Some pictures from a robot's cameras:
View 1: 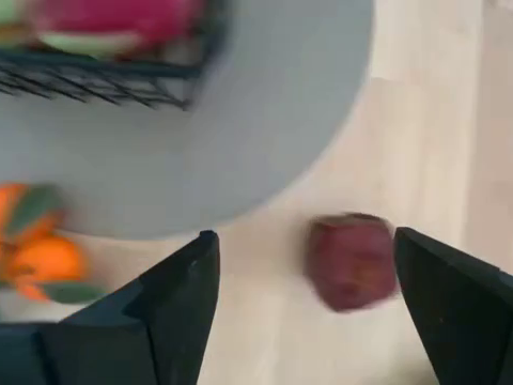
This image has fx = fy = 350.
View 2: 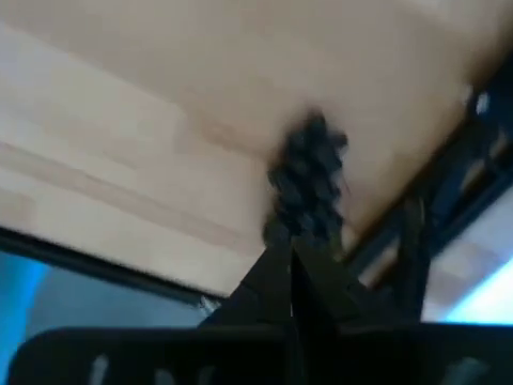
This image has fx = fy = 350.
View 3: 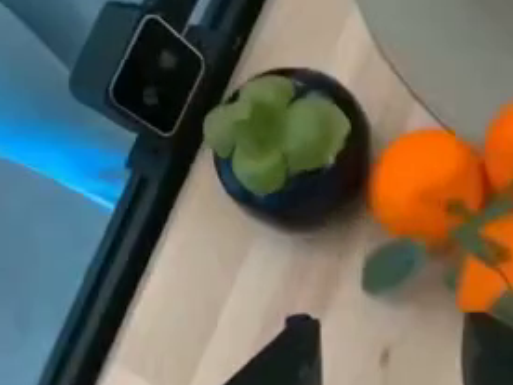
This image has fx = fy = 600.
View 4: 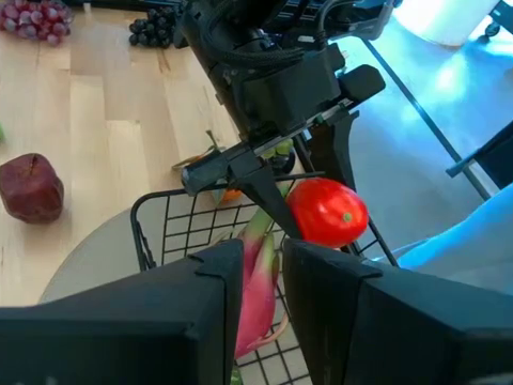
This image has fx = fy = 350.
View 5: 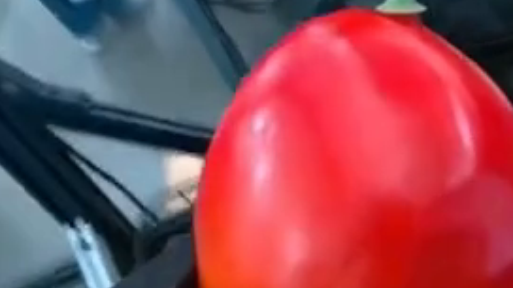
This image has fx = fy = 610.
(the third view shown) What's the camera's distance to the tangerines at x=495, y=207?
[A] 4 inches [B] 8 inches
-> B
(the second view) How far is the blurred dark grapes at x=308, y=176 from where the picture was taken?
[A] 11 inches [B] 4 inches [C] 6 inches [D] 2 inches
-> A
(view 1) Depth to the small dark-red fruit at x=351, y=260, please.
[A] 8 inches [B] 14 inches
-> A
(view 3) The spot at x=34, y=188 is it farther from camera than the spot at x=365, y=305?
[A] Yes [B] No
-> A
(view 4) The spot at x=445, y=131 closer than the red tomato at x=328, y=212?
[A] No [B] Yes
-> A
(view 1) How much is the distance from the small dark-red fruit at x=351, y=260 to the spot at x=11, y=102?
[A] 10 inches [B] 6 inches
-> A
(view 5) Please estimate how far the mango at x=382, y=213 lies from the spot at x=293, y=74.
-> 1 inch
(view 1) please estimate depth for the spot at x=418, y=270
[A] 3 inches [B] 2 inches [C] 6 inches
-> A
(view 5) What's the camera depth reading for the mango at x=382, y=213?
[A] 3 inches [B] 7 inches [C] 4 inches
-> A
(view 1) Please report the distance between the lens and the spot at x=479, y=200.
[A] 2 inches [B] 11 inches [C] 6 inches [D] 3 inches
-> B
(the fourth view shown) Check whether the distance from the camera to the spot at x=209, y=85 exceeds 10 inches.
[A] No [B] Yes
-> B
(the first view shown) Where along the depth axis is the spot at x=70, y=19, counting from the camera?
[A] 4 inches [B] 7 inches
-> B
